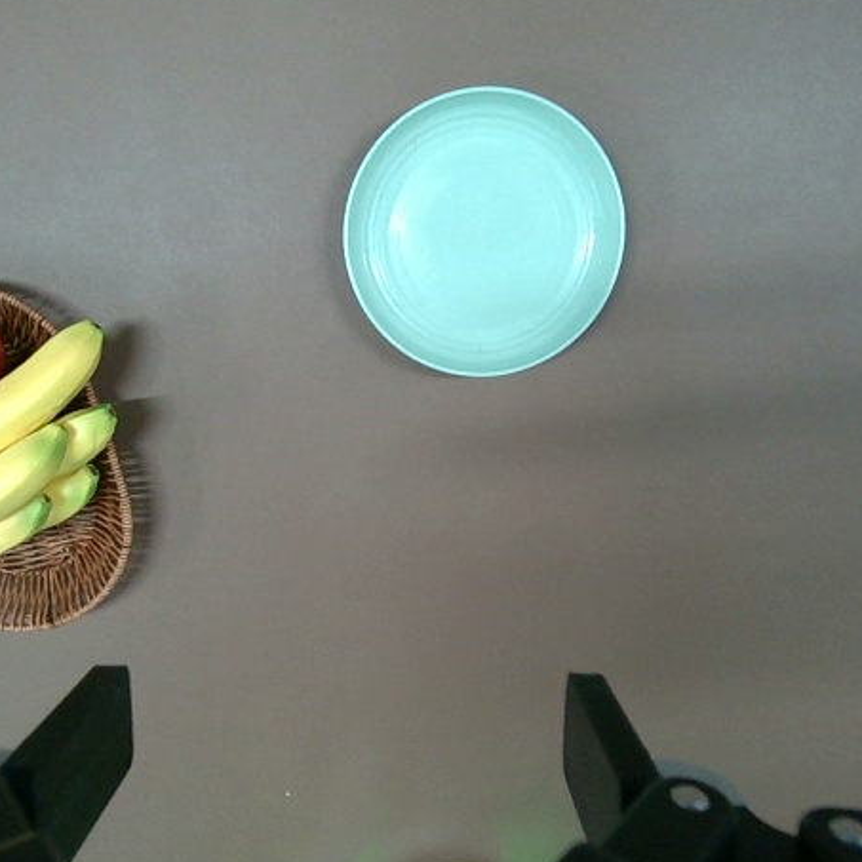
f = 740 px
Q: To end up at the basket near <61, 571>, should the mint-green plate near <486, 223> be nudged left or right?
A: Left
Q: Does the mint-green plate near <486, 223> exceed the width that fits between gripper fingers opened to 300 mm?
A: No
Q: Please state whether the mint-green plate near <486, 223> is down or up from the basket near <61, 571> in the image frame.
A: Up
